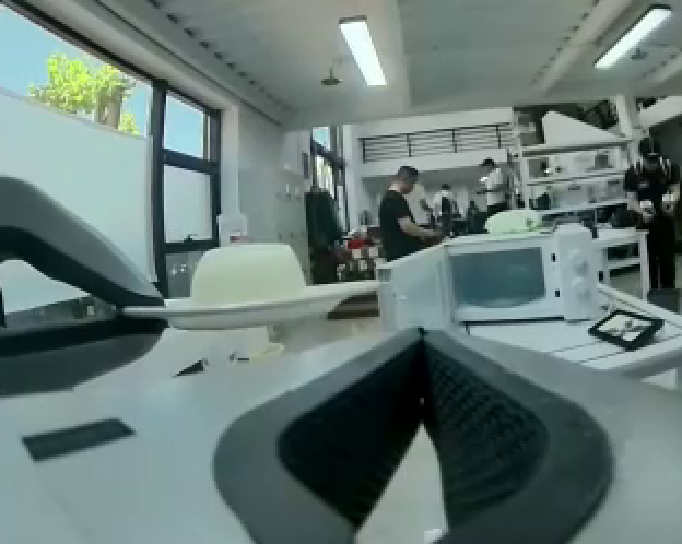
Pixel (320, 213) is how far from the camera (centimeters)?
Pixel (320, 213) has a depth from the camera of 479.4cm.
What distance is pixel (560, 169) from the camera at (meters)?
Relative to the camera, pixel (560, 169) sits at a depth of 3.464m.
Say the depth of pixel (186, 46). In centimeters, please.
The distance between the lens and pixel (186, 46) is 236.1cm.
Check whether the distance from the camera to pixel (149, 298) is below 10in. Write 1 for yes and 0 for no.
1
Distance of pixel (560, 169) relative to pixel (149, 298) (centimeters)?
The Euclidean distance from pixel (149, 298) to pixel (560, 169) measures 455.2cm.
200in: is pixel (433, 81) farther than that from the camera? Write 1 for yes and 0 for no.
0
